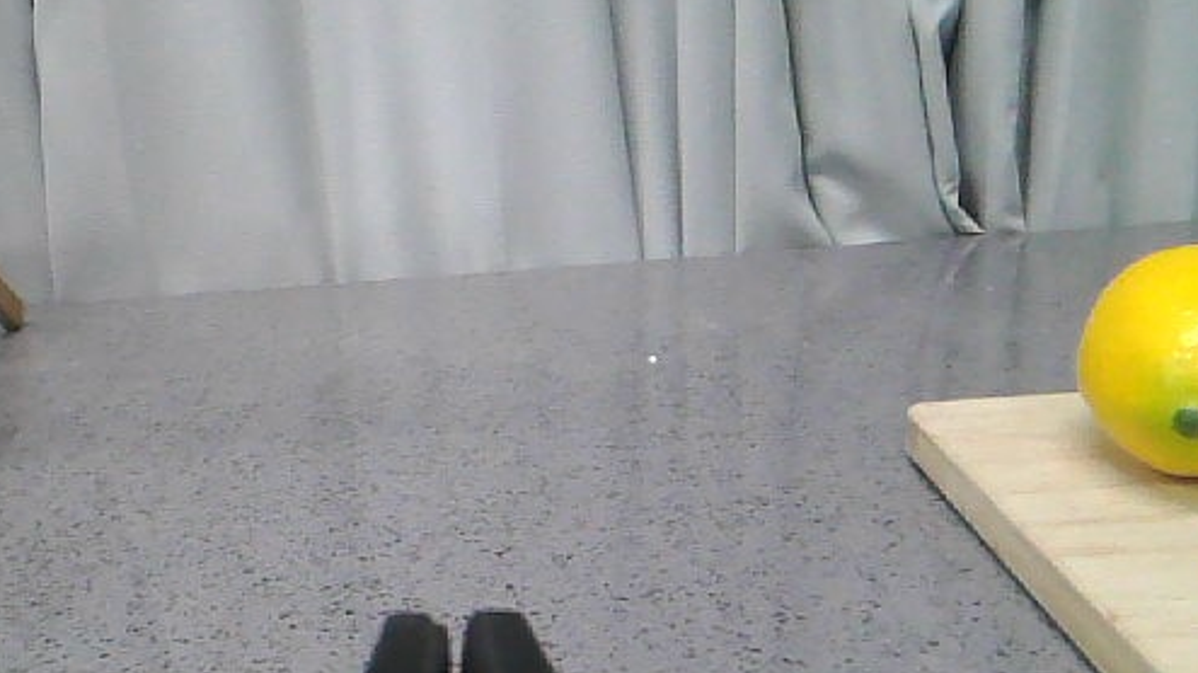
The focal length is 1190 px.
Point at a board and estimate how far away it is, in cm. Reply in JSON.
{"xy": [1119, 545], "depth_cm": 31.8}
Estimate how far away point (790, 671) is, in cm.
30.8
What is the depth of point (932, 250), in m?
0.708
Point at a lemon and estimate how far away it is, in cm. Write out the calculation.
Position in the image: (1158, 332)
Endpoints: (1153, 255), (1153, 466)
Apparent size = 466 - 255 = 211 px
Real size ≈ 6.5 cm
Distance = focal length × real size / apparent size = 1190 × 6.5 / 211 = 36.7 cm
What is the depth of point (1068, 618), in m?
0.306
